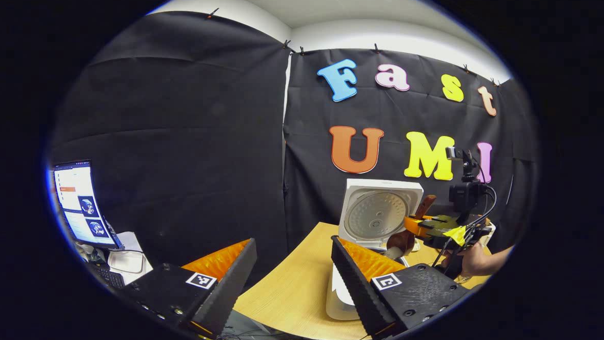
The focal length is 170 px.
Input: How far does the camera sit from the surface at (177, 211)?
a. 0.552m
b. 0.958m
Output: a
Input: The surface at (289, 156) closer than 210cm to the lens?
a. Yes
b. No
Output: a
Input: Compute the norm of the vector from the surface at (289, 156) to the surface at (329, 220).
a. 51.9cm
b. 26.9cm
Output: a
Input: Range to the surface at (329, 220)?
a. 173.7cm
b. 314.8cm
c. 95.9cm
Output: c
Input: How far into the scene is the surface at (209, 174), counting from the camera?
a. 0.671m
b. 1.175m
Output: a
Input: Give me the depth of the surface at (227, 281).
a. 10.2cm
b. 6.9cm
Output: b
